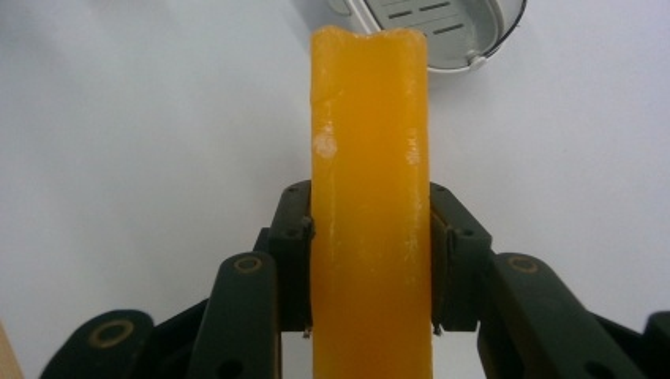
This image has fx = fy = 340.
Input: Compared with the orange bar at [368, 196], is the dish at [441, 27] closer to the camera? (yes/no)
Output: No
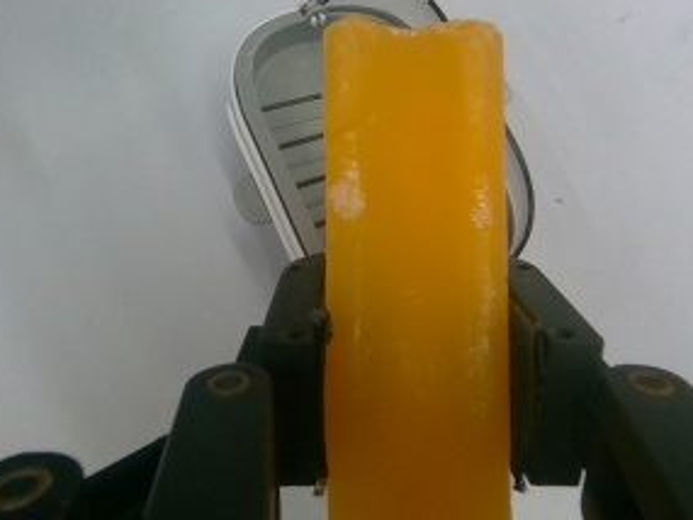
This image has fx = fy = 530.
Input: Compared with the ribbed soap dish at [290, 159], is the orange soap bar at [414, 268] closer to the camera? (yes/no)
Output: Yes
